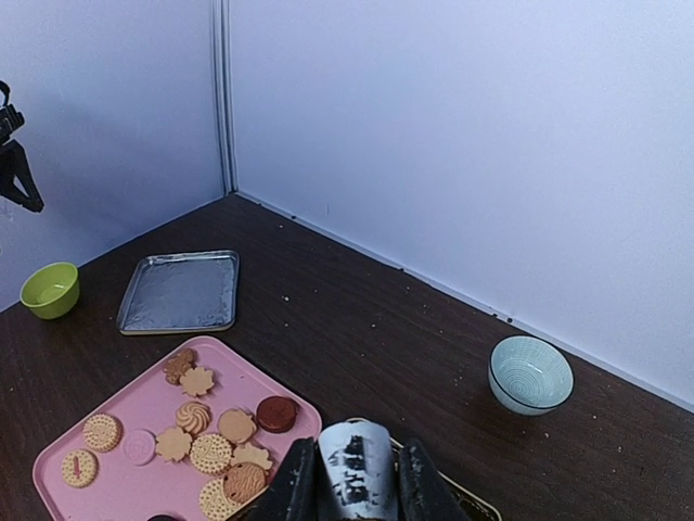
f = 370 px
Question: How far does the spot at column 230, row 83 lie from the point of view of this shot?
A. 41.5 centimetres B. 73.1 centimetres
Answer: B

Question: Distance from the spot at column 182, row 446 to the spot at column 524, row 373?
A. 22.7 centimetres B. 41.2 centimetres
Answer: B

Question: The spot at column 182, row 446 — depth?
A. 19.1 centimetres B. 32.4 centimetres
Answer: B

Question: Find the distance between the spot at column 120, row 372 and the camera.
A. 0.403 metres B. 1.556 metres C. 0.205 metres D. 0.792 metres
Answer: A

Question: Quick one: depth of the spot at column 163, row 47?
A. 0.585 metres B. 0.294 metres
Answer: A

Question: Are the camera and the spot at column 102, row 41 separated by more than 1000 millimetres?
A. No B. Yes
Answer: A

